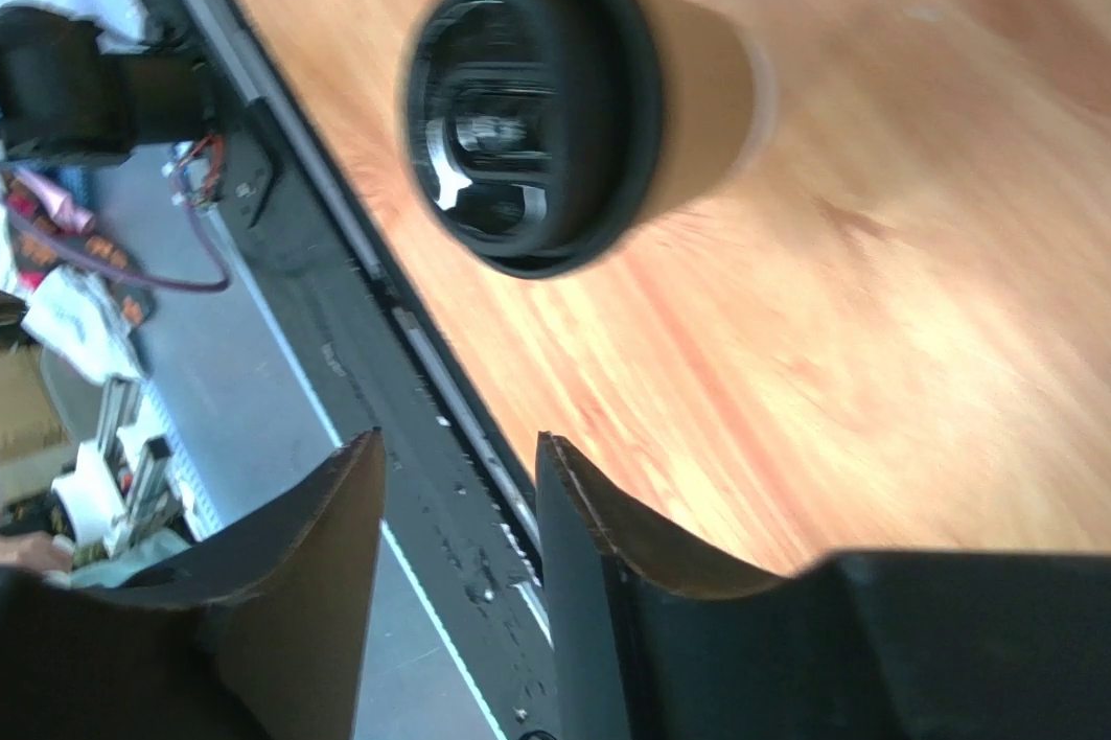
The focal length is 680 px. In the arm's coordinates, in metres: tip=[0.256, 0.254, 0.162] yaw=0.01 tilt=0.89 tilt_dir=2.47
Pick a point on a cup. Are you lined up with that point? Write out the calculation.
Cup: at (537, 129)
Spot straight below the gripper: (745, 306)
Gap right in the picture ≈ -0.012 m
Gap up in the picture ≈ 0.065 m
Picture right, in the arm's axes = (cos(yaw), sin(yaw)) = (cos(0.01), sin(0.01)) = (1.000, 0.010)
Picture up, in the arm's axes = (-sin(yaw), cos(yaw)) = (-0.010, 1.000)
Move = gap right · picture right + gap up · picture up = -0.012 · (1.000, 0.010) + 0.065 · (-0.010, 1.000) = (-0.013, 0.065) m
New position = tip + move = (0.256, 0.254) + (-0.013, 0.065) = (0.243, 0.319) m
Distance to move = √((-0.013)² + 0.065²) = 0.066 m
Lined up (within 0.02 m)? 0.066 ≥ 0.02, so no
